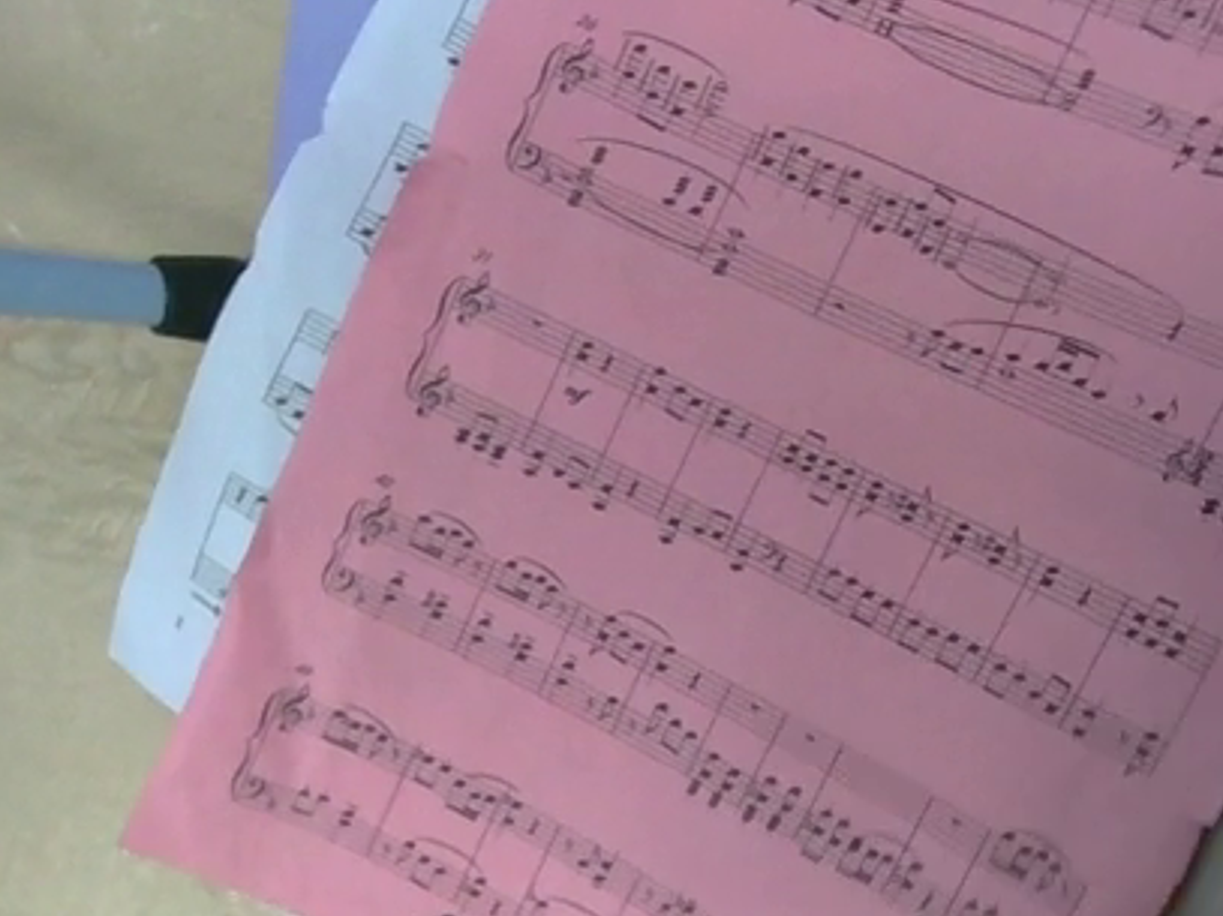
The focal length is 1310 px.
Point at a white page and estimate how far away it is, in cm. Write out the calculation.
Location: (386, 97)
Edge pixels: (252, 264), (343, 303)
Apparent span = √((343 - 252)² + (303 - 264)²) = 99 px
Physical span ≈ 2.1 cm
Distance from the camera = focal length · physical span / apparent span = 1310 · 2.1 / 99 = 27.8 cm
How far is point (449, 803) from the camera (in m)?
0.299
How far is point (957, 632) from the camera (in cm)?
28.1
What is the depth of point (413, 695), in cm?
29.6
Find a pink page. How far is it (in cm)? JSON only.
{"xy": [960, 229], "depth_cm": 27.0}
